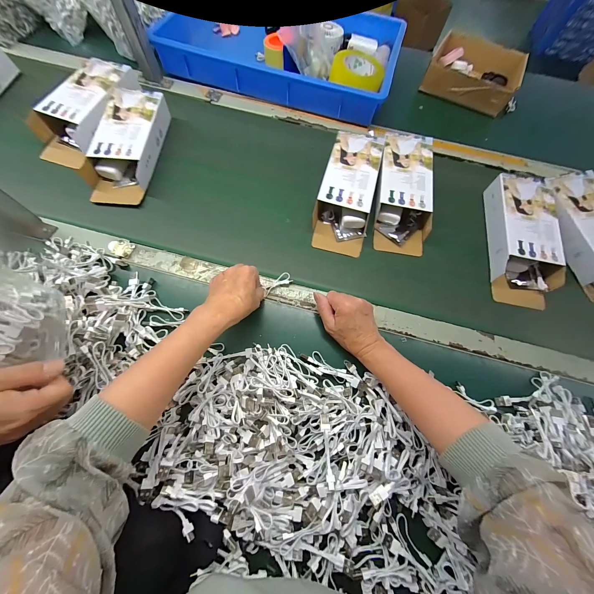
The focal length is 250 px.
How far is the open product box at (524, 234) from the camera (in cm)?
47.7
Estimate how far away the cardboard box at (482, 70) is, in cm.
65.9
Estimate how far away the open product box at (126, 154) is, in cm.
50.9
